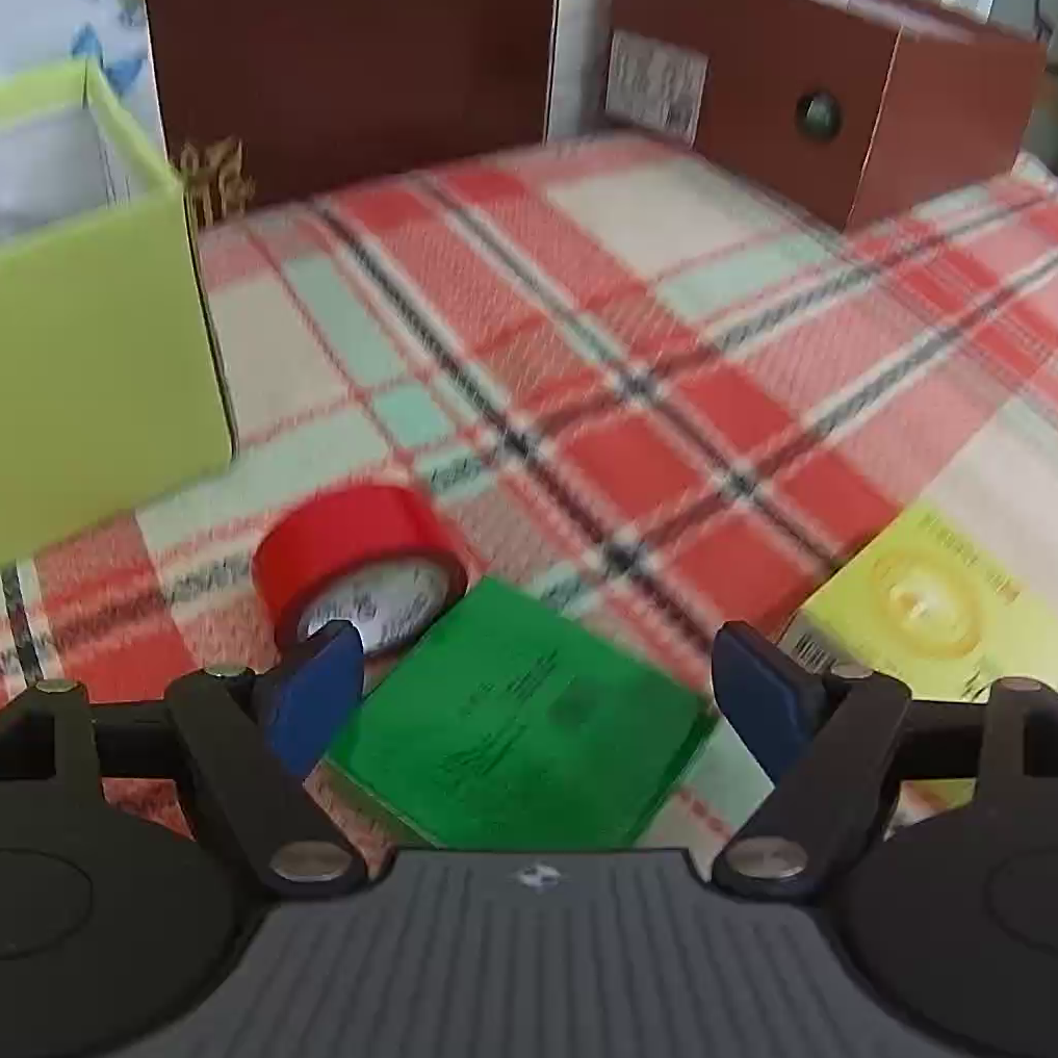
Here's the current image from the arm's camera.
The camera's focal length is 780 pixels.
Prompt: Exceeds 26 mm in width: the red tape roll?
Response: yes

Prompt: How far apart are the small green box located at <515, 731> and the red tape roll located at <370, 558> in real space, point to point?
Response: The Euclidean distance from the small green box located at <515, 731> to the red tape roll located at <370, 558> measures 45 mm.

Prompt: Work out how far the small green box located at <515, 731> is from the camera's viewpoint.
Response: The distance between the lens and the small green box located at <515, 731> is 141 mm.

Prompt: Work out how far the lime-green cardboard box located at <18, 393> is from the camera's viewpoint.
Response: The lime-green cardboard box located at <18, 393> lies at roughly 149 mm from the camera.

